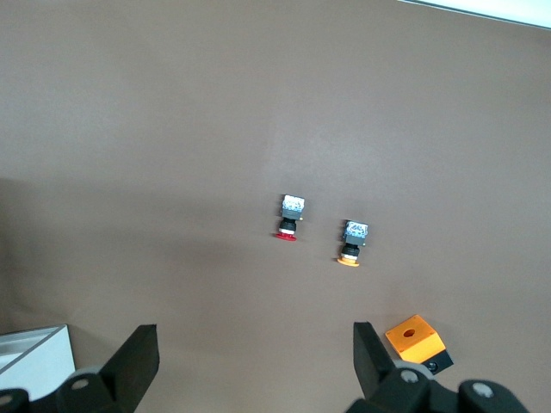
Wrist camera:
By my estimate, the surface at (159,202) is 59.1 cm from the camera.
The z-distance from the camera to the surface at (264,161) is 58.6 cm.
From the viewpoint of this photo, the surface at (324,200) is 59.5 cm away.
Between the surface at (30,203) and the surface at (159,202), the distance is 23.0 cm.
The 3D distance between the surface at (324,200) and the surface at (352,217) comes to 5.9 cm.
Measured in 3D, the distance from the surface at (264,161) to the surface at (343,276) is 25.3 cm.
The picture puts the surface at (30,203) at a depth of 58.6 cm.
